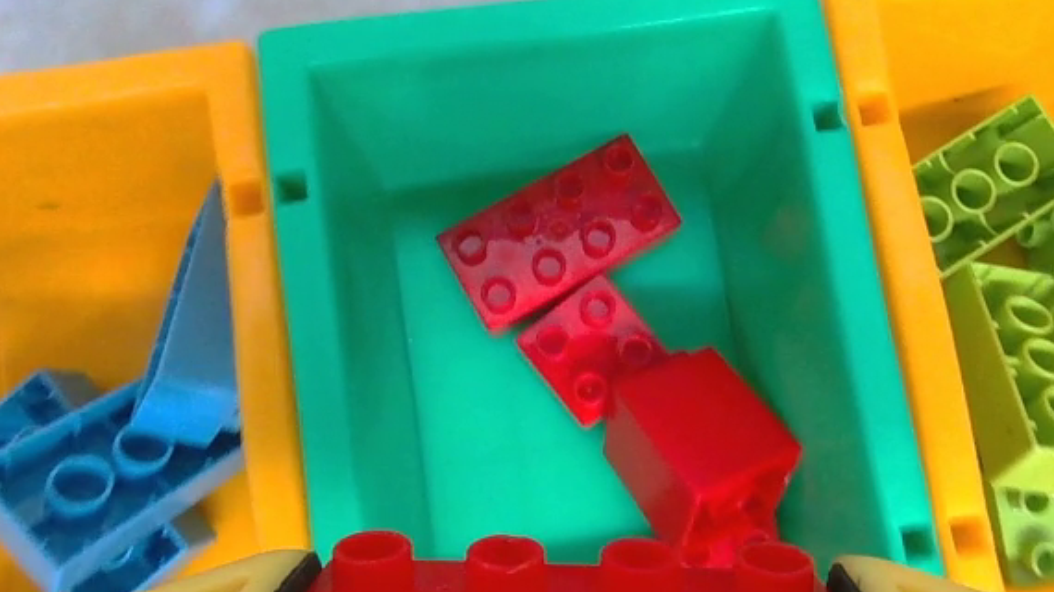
how long the red studded plastic brick at x=600, y=211 in real life
(Unit: centimetres) 6.1
Grasp planning: width of the red studded plastic brick at x=600, y=211? (Unit: centimetres) 3.0
ok so the red studded plastic brick at x=600, y=211 and the orange bin at x=106, y=152, which one is further away from the camera in this shot red studded plastic brick
